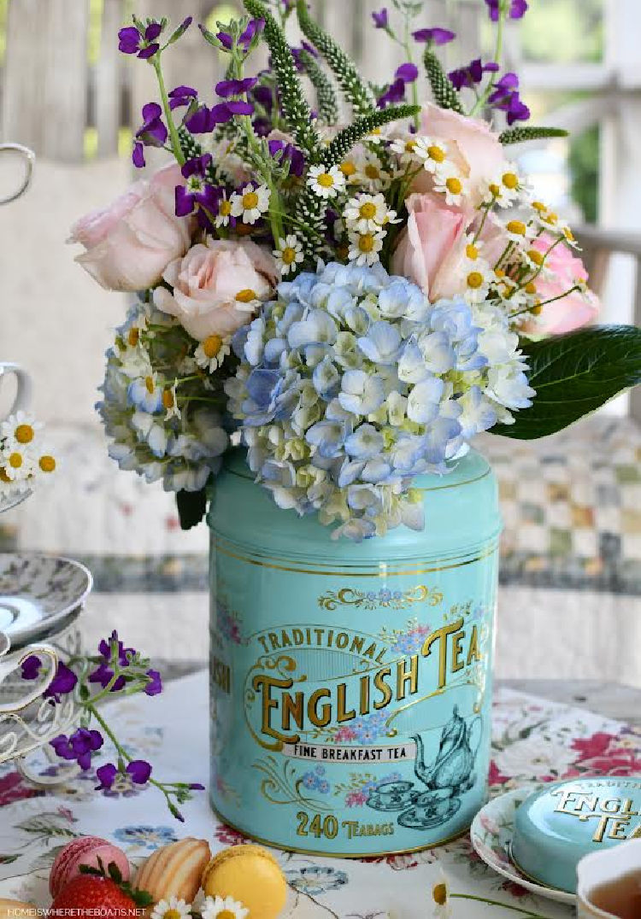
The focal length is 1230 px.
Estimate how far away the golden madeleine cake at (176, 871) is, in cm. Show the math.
Edge pixels: (137, 870), (204, 870)
Physical span ≈ 3.3 cm
Span in the image = 204 − 137 = 67 px
Distance = focal length × physical span ÷ span in the image = 1230 × 3.3 ÷ 67 = 60.6 cm
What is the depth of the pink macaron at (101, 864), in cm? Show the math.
Edge pixels: (48, 882), (129, 863)
Physical span ≈ 4.2 cm
Span in the image = √((129 − 48)² + (882 − 863)²) = 83 px
Distance = focal length × physical span ÷ span in the image = 1230 × 4.2 ÷ 83 = 62.2 cm
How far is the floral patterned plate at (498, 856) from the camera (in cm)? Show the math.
Edge pixels: (529, 783), (569, 905)
Physical span ≈ 7.4 cm
Span in the image = √((569 − 529)² + (905 − 783)²) = 128 px
Distance = focal length × physical span ÷ span in the image = 1230 × 7.4 ÷ 128 = 71.1 cm
